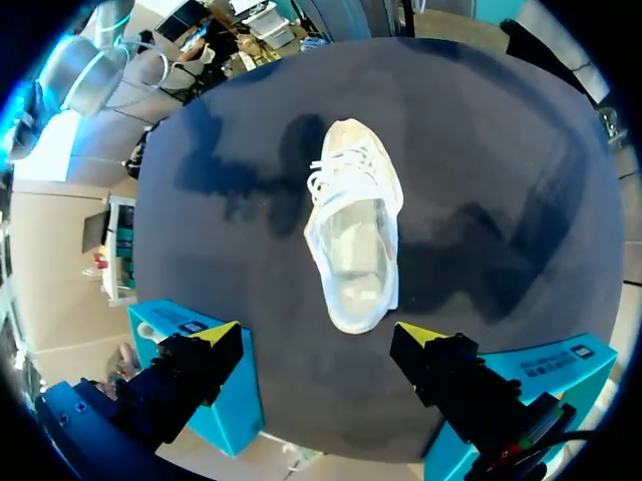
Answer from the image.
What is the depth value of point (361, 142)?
24 centimeters

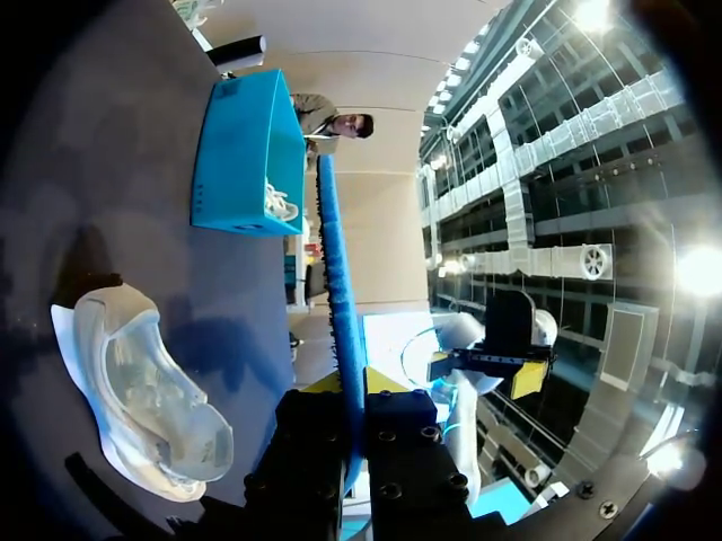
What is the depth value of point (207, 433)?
14 centimeters

